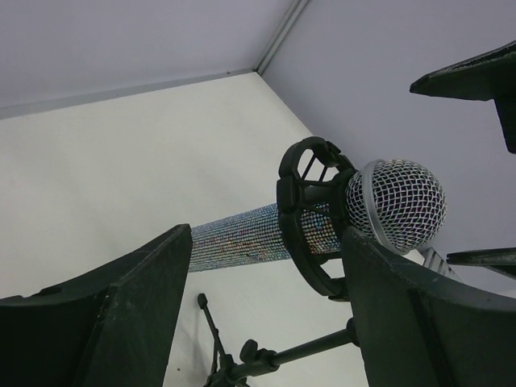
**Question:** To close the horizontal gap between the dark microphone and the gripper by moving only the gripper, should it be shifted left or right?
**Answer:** right

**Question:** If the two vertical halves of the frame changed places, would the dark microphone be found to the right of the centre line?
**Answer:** no

